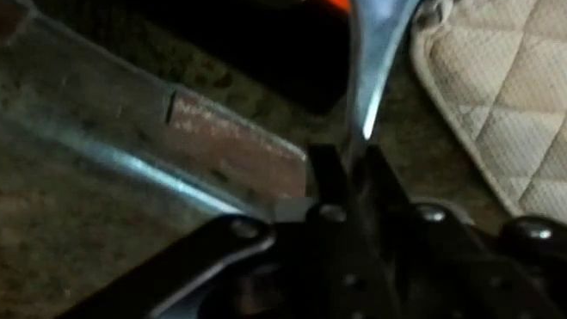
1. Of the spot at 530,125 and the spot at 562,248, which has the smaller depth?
the spot at 562,248
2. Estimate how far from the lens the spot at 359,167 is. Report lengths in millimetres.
160 mm
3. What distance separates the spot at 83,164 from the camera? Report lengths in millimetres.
229 mm
